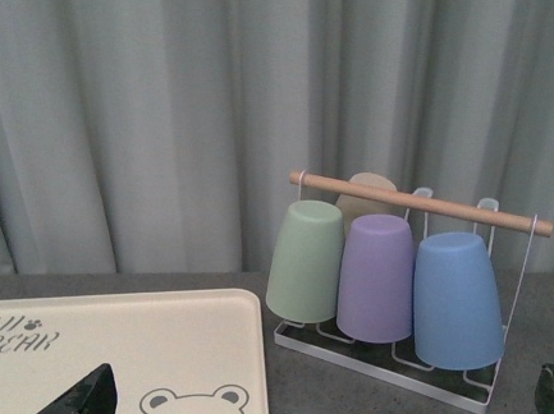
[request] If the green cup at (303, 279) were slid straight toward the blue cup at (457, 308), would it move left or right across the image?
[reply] right
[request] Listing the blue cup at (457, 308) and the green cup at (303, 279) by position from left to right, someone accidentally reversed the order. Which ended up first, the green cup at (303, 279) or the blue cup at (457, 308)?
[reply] the blue cup
